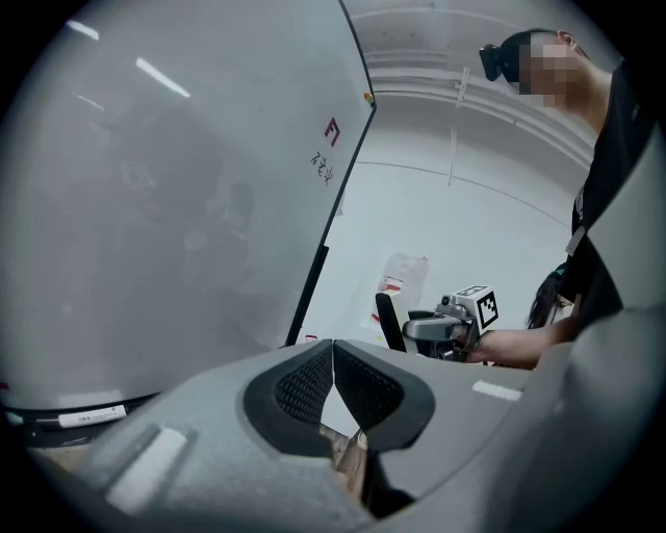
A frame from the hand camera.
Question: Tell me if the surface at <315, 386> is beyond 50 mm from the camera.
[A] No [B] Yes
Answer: [B] Yes

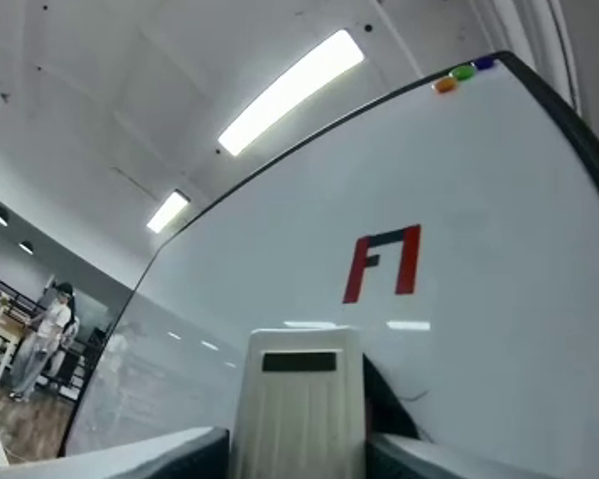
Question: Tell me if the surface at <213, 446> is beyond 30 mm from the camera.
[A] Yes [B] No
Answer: [A] Yes

